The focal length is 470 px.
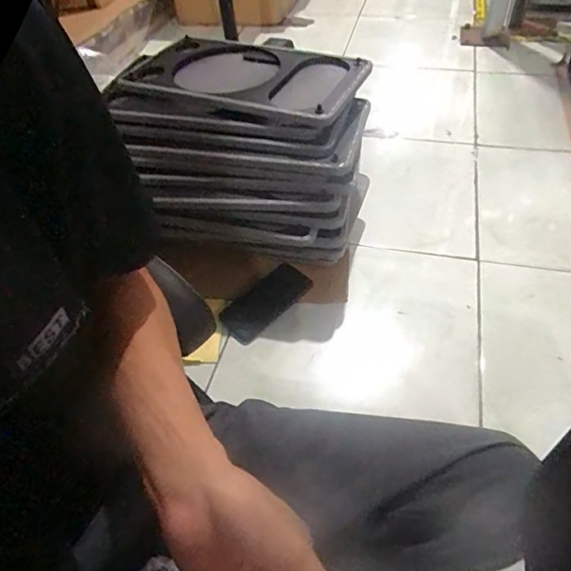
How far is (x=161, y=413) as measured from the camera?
1.100 ft

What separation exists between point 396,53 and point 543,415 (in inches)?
52.83

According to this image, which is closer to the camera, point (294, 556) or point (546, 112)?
point (294, 556)

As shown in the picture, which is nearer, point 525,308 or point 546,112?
point 525,308

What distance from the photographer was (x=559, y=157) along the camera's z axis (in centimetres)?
106.5

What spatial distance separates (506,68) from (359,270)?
36.23 inches

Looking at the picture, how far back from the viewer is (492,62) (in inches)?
54.00

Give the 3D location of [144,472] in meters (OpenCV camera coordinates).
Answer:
(-0.094, 0.125, 0.312)

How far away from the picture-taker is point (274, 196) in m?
0.738

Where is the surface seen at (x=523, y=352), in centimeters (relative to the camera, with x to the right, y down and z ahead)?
(37.1, 10.4, 72.9)

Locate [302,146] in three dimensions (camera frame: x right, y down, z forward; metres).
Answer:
(0.026, -0.212, 0.715)

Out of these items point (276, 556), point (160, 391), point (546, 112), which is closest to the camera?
point (276, 556)

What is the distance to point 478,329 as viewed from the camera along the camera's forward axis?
770 mm

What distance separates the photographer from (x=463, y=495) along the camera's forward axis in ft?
1.315

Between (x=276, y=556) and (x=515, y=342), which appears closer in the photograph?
(x=276, y=556)

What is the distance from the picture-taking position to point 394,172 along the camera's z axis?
1.074 m

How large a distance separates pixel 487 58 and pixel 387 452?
4.420ft

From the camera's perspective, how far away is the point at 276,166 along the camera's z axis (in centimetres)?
73.0

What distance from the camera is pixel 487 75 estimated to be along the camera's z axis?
1.370 meters

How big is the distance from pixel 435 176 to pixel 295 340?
550mm

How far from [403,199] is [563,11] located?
38.59 inches

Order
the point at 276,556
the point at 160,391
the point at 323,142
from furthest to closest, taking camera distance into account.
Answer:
1. the point at 323,142
2. the point at 160,391
3. the point at 276,556

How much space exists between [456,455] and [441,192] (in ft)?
2.396
